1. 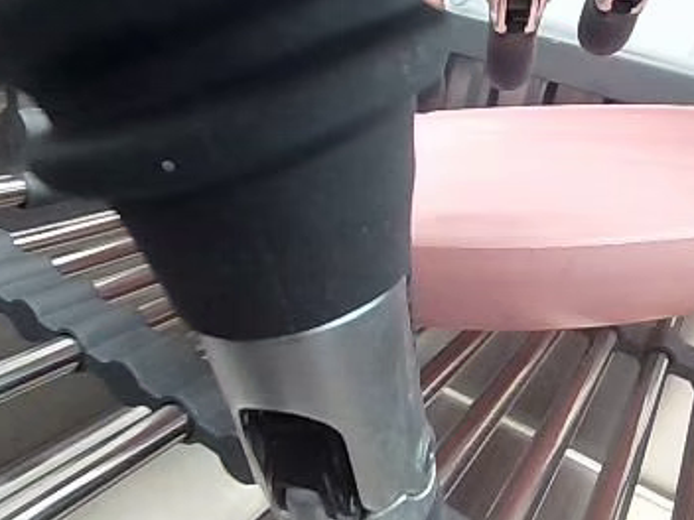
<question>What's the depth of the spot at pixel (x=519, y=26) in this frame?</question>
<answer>~182 mm</answer>
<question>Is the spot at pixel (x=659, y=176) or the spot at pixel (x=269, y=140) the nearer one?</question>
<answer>the spot at pixel (x=269, y=140)</answer>
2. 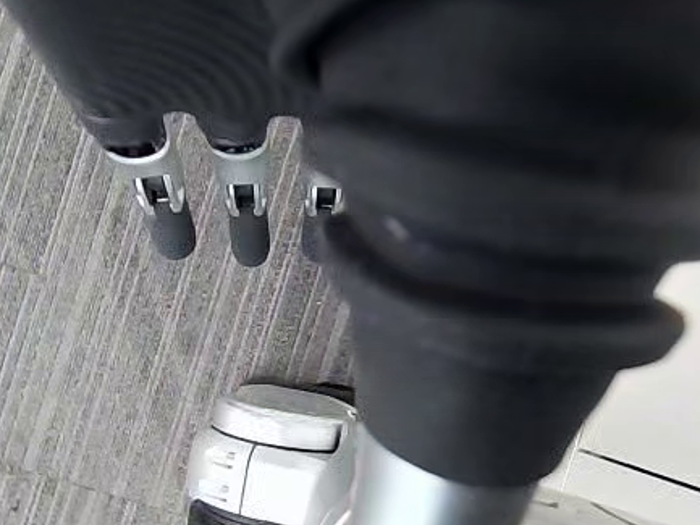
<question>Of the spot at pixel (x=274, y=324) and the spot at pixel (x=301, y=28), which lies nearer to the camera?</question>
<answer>the spot at pixel (x=301, y=28)</answer>
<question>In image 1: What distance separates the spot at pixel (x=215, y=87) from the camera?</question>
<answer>~46 mm</answer>
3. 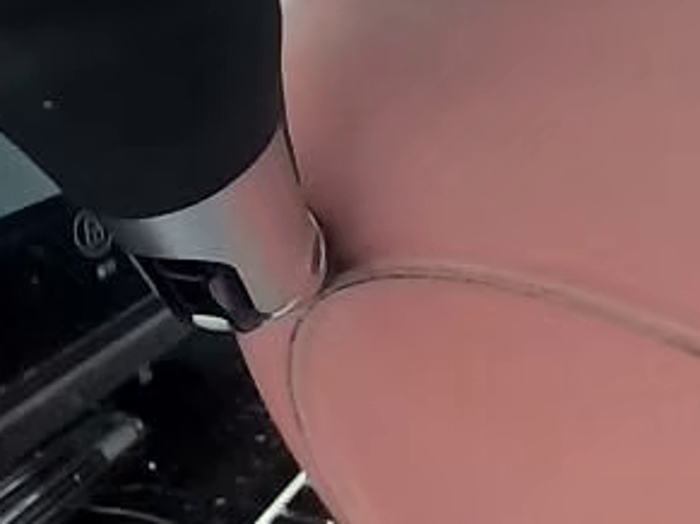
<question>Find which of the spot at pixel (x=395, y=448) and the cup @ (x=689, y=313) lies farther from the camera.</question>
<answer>the spot at pixel (x=395, y=448)</answer>
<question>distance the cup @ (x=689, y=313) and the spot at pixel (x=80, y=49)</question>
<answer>~58 mm</answer>
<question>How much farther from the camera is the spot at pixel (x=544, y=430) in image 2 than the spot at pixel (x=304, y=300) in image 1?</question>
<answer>25 mm</answer>
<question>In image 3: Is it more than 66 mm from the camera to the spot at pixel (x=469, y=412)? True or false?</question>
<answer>true</answer>
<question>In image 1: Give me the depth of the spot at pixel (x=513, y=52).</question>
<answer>~191 mm</answer>
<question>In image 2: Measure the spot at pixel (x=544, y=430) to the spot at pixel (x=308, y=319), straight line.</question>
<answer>~536 mm</answer>
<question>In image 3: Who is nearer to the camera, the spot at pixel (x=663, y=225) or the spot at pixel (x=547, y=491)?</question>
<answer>the spot at pixel (x=663, y=225)</answer>
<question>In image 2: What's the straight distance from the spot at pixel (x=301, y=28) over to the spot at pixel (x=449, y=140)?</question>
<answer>~25 mm</answer>
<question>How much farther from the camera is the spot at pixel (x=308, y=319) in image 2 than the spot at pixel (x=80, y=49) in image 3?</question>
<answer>553 mm</answer>
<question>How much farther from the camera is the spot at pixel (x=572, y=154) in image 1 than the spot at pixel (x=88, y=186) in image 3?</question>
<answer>191 mm</answer>
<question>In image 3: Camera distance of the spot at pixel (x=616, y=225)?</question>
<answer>~74 mm</answer>
